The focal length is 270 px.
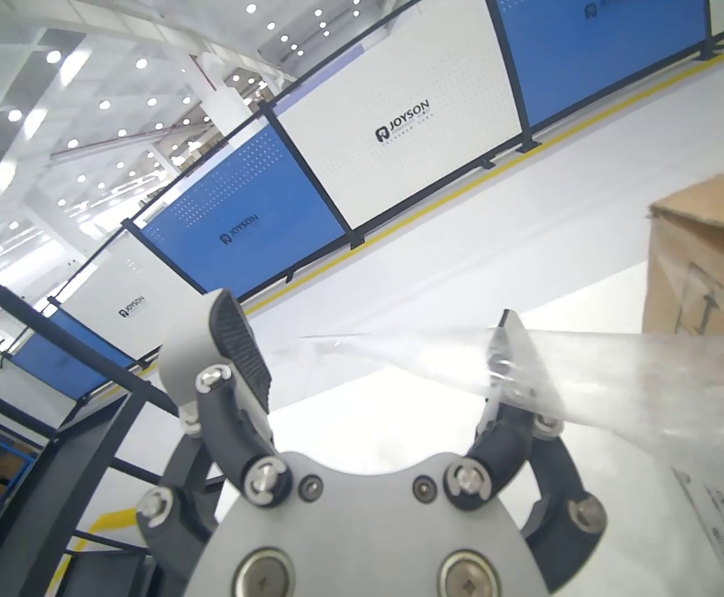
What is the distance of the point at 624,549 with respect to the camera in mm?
133

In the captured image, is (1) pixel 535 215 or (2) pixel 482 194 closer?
(1) pixel 535 215

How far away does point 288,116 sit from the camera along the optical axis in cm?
176.4

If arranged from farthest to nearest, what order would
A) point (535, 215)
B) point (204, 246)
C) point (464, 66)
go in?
point (204, 246), point (464, 66), point (535, 215)

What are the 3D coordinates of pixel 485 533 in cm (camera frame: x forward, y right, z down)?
(5.2, 2.3, 4.8)

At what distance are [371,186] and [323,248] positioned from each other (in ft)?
2.11

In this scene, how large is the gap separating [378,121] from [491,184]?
89.2 cm

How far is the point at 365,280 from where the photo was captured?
1.81 metres

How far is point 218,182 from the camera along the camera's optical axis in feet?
6.44

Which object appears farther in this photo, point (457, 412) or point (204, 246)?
point (204, 246)

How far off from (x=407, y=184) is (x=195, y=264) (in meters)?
1.92

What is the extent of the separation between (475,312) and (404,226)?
113.1 cm

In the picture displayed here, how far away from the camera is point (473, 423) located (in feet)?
0.76

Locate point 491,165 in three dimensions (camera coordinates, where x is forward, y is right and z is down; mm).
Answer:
(2034, 939, -1021)

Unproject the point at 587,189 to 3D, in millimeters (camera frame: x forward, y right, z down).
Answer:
(1318, 1115, -559)

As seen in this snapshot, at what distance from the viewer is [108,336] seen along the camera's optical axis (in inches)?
104.75

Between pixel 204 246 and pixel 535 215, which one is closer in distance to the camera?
pixel 535 215

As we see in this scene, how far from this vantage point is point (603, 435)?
17.8 centimetres

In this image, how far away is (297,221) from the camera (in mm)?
2171

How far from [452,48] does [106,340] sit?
13.168 feet

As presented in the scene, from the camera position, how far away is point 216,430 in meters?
0.07

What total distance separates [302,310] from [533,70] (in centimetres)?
225.6

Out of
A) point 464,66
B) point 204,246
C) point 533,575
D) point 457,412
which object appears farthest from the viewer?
point 204,246
